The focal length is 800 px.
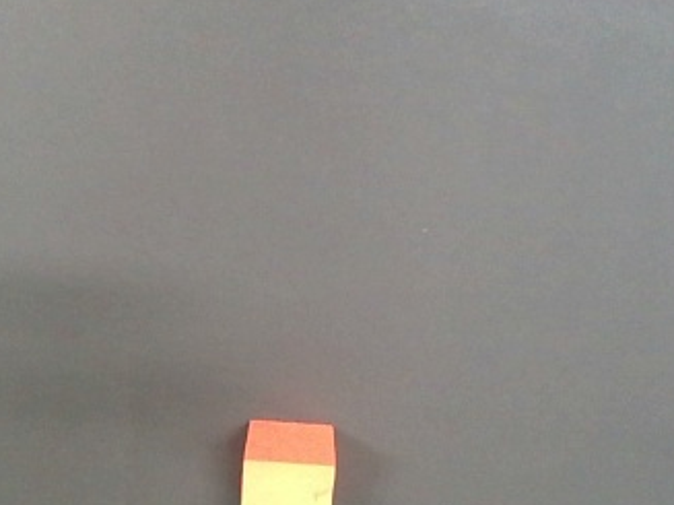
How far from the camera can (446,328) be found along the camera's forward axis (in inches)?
22.15

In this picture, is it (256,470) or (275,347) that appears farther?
(275,347)

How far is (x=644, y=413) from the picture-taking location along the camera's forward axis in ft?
1.908

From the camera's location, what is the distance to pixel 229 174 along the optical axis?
1.747ft

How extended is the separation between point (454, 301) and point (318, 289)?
0.093 m

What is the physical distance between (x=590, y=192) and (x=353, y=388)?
0.207 meters

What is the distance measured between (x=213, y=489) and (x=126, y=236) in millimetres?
199

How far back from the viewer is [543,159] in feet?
1.771

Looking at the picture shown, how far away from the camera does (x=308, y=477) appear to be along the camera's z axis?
0.520 metres

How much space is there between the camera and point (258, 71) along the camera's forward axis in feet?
1.702

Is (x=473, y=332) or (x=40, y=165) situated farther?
(x=473, y=332)

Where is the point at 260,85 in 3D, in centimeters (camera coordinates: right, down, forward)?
(-5.1, -10.9, 52.1)

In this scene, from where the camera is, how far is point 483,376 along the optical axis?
1.873ft

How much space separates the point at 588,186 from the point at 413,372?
17.0 centimetres

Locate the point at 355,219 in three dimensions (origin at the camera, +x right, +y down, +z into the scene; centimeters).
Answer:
(1.1, -2.2, 54.3)

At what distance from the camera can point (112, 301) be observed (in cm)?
54.8

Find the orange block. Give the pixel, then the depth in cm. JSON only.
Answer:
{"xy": [289, 485], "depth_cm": 52.1}
